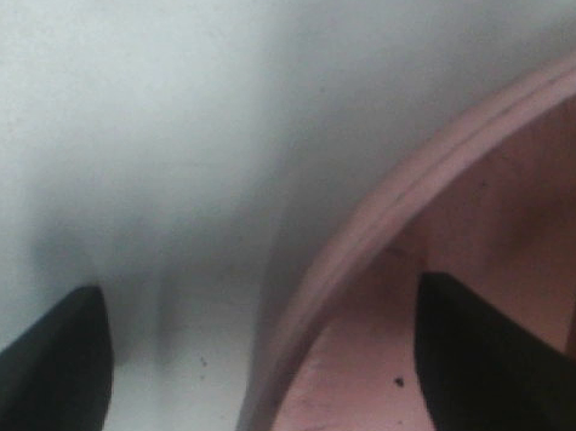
- point 5,98 range from camera: 9.8 centimetres.
- farther of point 136,18 and point 294,349: Point 294,349.
- point 308,224 depth from viewpoint: 11.9 centimetres.
- camera range to point 440,191: 11.7 centimetres.
- direct distance point 149,423–point 5,98: 7.2 centimetres.
